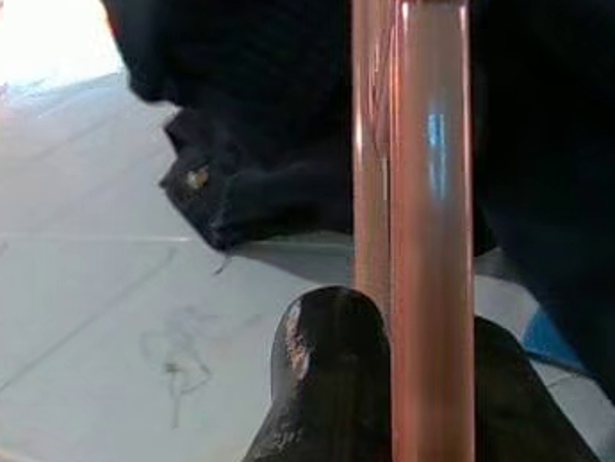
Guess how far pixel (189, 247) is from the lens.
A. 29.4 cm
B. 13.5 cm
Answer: A. 29.4 cm
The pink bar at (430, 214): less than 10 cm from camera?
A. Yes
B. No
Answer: A. Yes
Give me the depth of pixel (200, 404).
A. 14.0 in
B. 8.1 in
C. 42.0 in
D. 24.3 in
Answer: B. 8.1 in
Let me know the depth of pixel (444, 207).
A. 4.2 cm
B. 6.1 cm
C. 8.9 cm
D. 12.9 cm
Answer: B. 6.1 cm
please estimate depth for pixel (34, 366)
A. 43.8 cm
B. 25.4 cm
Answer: B. 25.4 cm
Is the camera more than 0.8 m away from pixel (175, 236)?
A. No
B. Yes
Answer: A. No
